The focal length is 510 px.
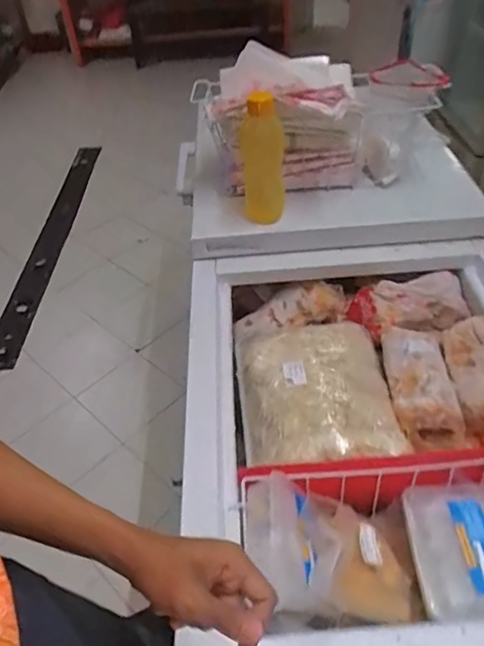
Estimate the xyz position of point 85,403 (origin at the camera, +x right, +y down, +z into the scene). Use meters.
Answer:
(-0.608, 0.311, 1.970)

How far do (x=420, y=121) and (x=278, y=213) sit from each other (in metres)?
0.52

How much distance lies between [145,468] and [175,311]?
71.6 cm

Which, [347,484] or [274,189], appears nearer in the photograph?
[347,484]

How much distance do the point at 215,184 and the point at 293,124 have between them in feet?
0.79

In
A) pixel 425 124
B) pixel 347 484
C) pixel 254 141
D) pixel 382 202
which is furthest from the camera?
pixel 425 124

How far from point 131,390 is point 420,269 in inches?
50.17

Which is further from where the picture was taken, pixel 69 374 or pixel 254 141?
pixel 69 374

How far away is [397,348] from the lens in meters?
1.02

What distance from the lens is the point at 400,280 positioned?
113.4 centimetres

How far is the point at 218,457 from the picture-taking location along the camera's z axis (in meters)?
0.81

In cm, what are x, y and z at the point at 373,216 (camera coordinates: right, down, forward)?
(31.7, -25.7, 123.0)

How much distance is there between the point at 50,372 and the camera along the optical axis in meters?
2.04

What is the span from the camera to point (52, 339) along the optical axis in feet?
7.13

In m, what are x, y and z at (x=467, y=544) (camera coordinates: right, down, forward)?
(0.339, 0.332, 0.765)

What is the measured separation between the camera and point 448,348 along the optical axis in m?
1.01

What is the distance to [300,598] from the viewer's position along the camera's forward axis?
27.12 inches

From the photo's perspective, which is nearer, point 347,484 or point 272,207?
point 347,484

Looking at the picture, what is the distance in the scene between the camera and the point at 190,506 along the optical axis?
754 mm

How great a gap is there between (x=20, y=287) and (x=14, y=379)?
0.59m

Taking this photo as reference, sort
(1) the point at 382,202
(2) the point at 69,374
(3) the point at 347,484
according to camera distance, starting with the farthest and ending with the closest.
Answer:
(2) the point at 69,374, (1) the point at 382,202, (3) the point at 347,484

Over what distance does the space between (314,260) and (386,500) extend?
551 millimetres

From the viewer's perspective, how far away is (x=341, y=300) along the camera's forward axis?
3.622 ft
